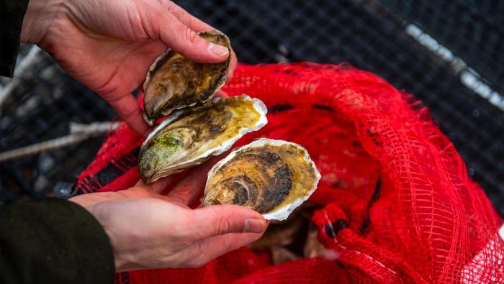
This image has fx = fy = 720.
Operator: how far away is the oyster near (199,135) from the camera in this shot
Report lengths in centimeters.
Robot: Looks like 43.1 centimeters.
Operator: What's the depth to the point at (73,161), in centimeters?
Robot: Its depth is about 55.9 centimeters.
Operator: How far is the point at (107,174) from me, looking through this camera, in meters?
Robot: Its depth is about 0.458 meters.
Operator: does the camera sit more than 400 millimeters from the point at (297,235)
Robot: Yes
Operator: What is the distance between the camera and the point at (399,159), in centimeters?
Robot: The point at (399,159) sits about 42.5 centimeters away.
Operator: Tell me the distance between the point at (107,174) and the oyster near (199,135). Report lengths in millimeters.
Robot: It comes to 71 millimeters.
